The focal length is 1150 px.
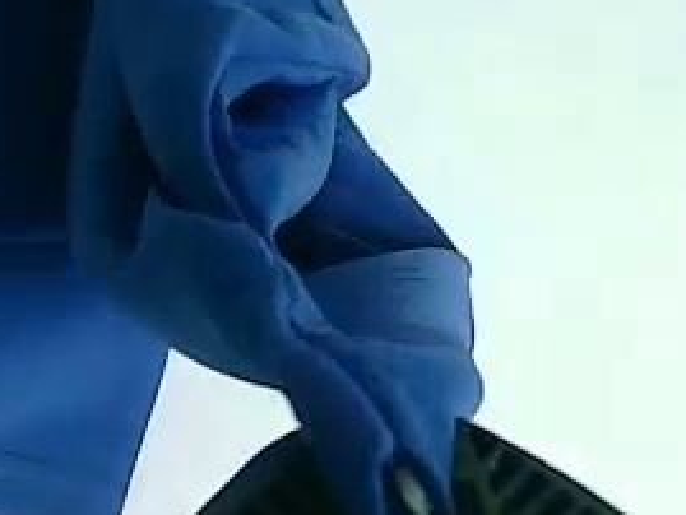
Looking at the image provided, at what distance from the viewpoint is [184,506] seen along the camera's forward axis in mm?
308

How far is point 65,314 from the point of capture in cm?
28.1

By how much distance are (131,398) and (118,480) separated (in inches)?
0.79

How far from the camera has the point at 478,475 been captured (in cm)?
12.1

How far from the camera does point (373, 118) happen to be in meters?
0.35

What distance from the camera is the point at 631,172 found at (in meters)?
0.40

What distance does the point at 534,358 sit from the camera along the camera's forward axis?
370 millimetres

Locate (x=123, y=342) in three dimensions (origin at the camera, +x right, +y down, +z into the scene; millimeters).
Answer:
(-53, 21, 291)

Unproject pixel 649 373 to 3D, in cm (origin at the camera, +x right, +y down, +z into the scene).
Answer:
(10.8, 4.1, 39.5)

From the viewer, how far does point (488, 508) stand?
115 millimetres

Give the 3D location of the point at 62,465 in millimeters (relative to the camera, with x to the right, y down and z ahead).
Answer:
(-66, 50, 285)

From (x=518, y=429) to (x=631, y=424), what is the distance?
0.05 metres

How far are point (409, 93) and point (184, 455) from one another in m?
0.13

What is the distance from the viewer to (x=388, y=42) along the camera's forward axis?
35.3cm

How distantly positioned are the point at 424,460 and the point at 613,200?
0.29 meters

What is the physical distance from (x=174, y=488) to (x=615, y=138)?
0.19 metres

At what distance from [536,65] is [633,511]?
157 mm

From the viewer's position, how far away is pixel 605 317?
1.272 ft

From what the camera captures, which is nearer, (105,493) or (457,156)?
(105,493)
